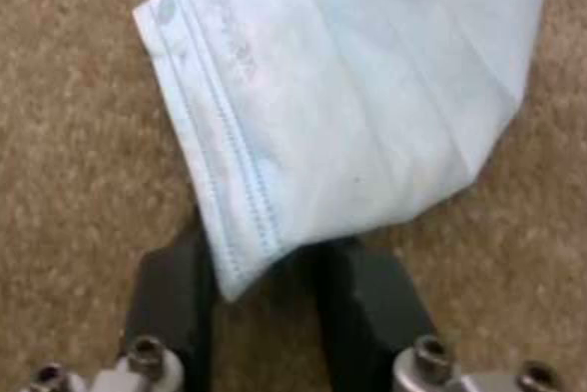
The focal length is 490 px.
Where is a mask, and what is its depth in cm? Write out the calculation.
Position in the image: (362, 86)
Edges: (171, 120), (542, 1)
Span in pixels = √((542 − 171)² + (120 − 1)²) = 390 px
Actual span ≈ 9.8 cm
Depth = focal length × actual span ÷ span in pixels = 490 × 9.8 ÷ 390 = 12.3 cm
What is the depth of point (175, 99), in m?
0.128
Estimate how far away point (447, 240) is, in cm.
13.2
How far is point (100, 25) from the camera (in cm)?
15.4
